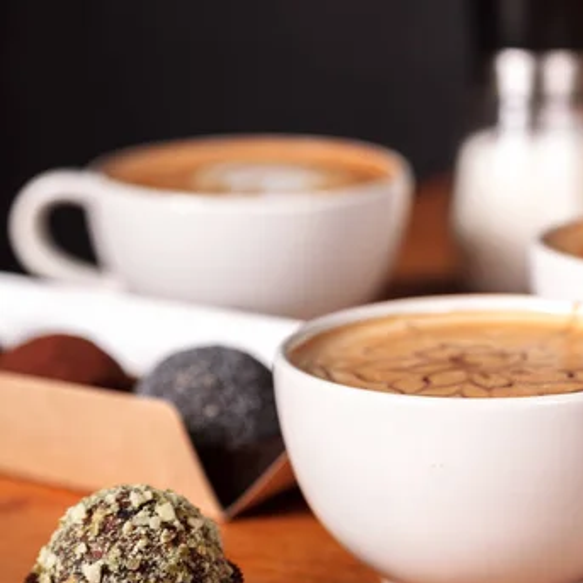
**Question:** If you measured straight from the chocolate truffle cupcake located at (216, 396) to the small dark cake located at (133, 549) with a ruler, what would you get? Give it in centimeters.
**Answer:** It comes to 10 centimeters.

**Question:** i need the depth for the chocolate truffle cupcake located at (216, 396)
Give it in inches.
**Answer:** Roughly 28 inches from the viewpoint.

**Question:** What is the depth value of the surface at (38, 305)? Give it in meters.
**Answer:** About 0.81 meters from the camera.

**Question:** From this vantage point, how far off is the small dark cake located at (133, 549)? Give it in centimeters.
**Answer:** Roughly 61 centimeters from the viewpoint.

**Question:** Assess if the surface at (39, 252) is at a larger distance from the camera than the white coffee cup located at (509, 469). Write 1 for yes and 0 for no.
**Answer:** 1

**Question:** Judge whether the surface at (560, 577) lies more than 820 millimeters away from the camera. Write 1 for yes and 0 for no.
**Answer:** 0

